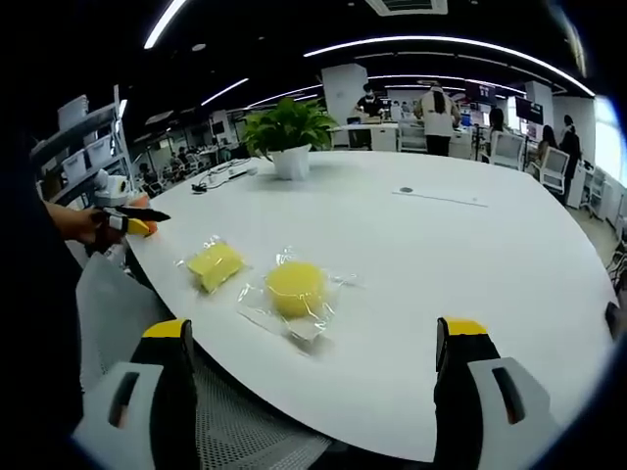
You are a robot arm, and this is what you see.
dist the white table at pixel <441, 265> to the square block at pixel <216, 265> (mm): 382
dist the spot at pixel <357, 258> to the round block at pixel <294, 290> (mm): 138
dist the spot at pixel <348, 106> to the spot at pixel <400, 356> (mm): 5699
